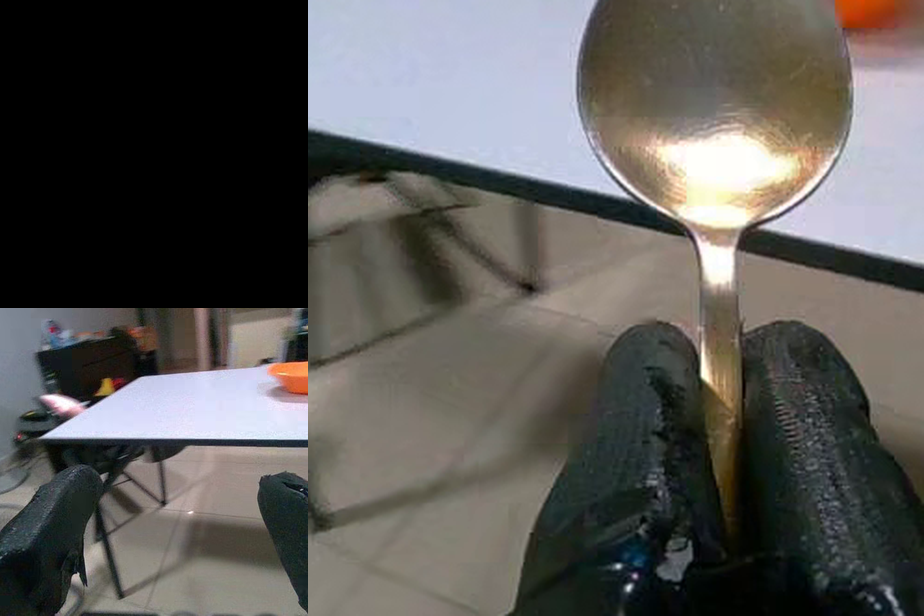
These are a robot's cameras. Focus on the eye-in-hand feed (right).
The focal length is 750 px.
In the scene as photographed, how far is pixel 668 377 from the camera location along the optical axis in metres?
0.08

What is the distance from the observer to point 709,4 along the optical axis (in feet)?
0.39

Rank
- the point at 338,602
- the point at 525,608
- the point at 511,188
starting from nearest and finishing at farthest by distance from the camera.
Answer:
the point at 525,608 < the point at 511,188 < the point at 338,602

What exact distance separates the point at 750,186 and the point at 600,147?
0.03 meters

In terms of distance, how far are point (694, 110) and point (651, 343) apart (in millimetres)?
44

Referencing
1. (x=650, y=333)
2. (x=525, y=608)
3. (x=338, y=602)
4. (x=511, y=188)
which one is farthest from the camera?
(x=338, y=602)

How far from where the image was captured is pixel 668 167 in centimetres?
11.8

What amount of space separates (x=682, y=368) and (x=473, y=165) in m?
0.33

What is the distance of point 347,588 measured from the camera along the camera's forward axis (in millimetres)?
943

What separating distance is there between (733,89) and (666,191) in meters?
0.02

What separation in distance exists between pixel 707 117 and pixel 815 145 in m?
0.02

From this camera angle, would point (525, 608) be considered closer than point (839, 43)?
Yes

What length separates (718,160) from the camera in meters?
0.12

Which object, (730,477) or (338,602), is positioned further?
(338,602)

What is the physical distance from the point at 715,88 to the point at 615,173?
2.1 cm

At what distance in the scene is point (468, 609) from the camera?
90.3cm

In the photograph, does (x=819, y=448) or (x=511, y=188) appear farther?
(x=511, y=188)

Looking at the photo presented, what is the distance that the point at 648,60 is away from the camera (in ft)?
0.39

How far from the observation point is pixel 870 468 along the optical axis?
2.59 inches

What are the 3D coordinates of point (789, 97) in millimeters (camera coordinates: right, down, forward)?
(28, -33, 117)

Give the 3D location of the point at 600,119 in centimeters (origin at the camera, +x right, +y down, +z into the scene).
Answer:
(-0.2, -3.1, 12.2)

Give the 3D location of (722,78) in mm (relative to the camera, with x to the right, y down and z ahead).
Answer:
(17, -37, 118)

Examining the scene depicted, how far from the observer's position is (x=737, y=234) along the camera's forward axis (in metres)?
0.12
